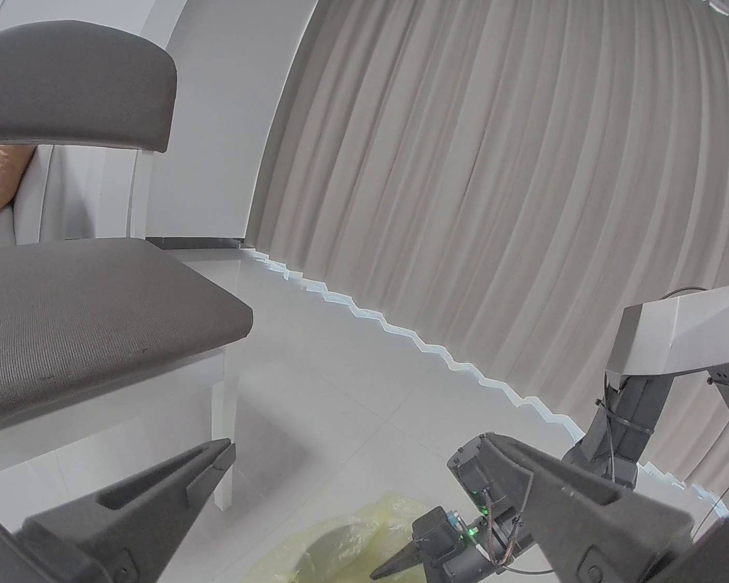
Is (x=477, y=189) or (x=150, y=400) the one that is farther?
(x=477, y=189)

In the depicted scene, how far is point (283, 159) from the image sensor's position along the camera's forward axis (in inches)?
74.03

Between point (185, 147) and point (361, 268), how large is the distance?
142.2cm

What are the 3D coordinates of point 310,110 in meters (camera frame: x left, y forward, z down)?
(0.365, 1.701, -1.295)

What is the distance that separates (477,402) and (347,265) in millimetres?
1081

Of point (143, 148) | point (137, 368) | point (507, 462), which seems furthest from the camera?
point (143, 148)

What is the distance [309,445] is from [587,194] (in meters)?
1.494

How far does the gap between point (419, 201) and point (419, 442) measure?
47.37 inches

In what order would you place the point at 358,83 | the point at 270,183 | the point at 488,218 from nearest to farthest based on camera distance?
1. the point at 488,218
2. the point at 358,83
3. the point at 270,183

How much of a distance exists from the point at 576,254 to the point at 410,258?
838mm

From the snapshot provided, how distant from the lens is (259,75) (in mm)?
1611

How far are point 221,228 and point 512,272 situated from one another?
6.560 feet

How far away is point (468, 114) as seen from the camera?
121.6cm

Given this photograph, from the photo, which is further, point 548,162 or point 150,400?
point 548,162

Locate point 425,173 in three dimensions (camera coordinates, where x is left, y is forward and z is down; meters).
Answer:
(-0.340, 1.426, -0.656)

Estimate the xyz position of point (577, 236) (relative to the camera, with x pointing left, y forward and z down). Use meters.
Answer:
(-0.983, 1.055, -0.264)

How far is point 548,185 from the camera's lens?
1101 millimetres

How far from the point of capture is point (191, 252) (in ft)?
5.598

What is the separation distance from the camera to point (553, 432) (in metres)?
1.005

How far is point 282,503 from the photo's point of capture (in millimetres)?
451

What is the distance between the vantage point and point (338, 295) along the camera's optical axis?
175.5 cm

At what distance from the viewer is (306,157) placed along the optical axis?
176.9cm

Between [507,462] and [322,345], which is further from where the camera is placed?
[322,345]
